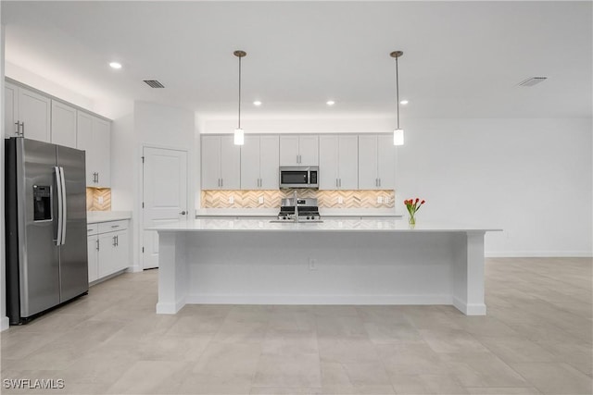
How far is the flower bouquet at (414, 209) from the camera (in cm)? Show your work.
Opposite edges: (414, 198), (414, 225)
True size ≈ 28.9 cm
Size in the image = 225 - 198 = 27 px
Focal length ≈ 310 px
Distance = focal length × true size / size in the image = 310 × 28.9 / 27 = 331.8 cm
